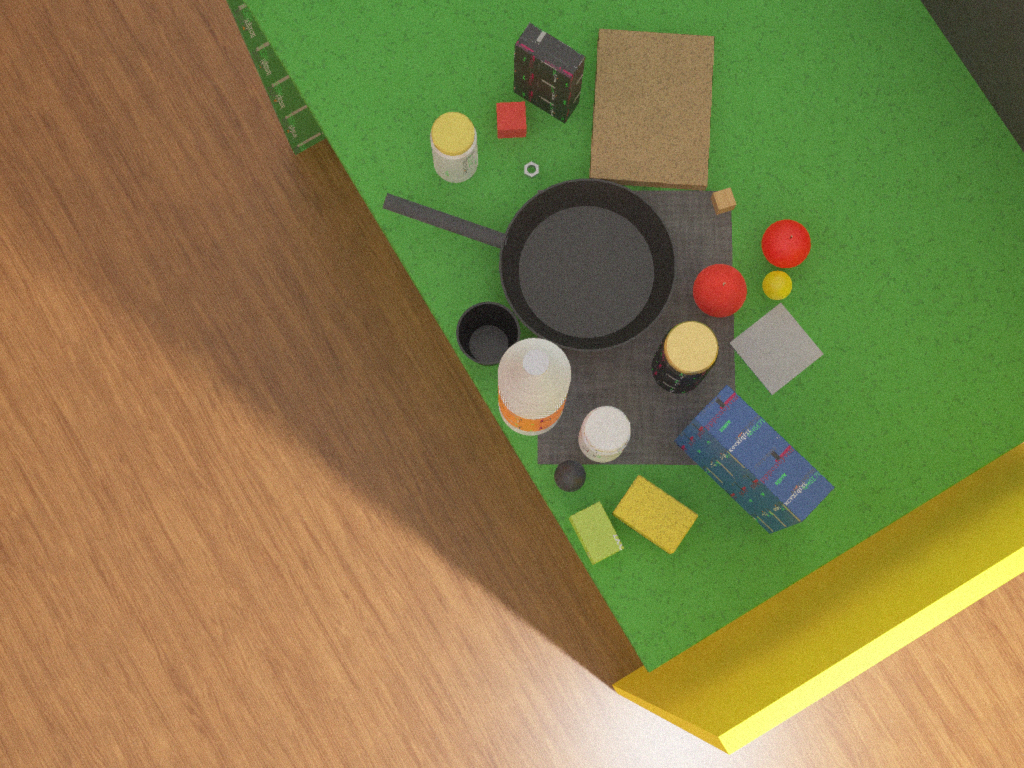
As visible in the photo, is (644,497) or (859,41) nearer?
(644,497)

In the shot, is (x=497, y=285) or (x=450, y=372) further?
(x=450, y=372)

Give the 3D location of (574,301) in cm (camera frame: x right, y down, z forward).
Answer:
(8.5, -11.3, 203.7)

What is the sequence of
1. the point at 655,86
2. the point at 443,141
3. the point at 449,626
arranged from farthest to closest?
the point at 449,626, the point at 655,86, the point at 443,141

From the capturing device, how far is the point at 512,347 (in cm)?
178.8

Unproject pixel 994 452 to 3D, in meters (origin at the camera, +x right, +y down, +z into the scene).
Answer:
(0.651, 0.092, 2.010)

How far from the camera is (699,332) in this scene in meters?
1.879

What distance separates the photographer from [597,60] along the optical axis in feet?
6.802

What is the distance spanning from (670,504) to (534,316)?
0.314m

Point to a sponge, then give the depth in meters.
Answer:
[654, 514], 1.958 meters

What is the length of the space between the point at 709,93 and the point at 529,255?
0.338m

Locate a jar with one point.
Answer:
[685,357]

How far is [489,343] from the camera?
6.650ft

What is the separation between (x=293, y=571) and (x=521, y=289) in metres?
1.098

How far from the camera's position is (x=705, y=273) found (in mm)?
1992

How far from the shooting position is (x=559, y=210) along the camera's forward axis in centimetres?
205.7

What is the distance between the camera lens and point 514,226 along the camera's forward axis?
2.018 m

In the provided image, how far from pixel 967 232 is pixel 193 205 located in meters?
1.615

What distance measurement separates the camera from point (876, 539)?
8.385 feet
